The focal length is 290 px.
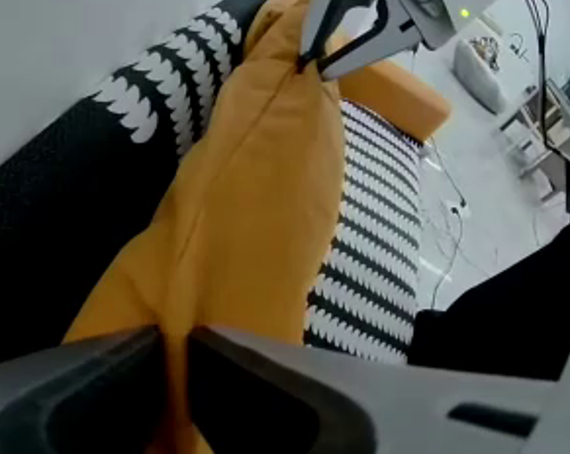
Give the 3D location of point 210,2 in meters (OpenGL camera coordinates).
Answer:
(-0.095, 0.360, -0.390)

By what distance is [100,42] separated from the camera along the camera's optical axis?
0.20 meters

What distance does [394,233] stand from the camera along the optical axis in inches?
29.74

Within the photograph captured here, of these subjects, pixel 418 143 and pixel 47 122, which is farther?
pixel 418 143

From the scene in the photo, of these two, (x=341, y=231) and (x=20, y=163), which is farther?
(x=341, y=231)

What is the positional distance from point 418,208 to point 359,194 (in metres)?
0.23

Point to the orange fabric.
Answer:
(253,181)

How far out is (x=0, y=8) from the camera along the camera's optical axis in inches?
3.67

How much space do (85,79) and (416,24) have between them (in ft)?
0.99

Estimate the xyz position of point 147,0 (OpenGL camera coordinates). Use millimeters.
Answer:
(-129, 245, -239)

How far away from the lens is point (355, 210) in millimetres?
719

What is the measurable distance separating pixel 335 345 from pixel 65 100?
558 millimetres

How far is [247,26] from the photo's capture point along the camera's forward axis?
433 mm

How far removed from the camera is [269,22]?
1.087 ft

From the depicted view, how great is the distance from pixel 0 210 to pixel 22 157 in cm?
4.8

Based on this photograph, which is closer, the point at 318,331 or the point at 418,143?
the point at 318,331

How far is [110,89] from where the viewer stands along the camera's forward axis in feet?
0.77

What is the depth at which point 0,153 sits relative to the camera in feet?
0.50
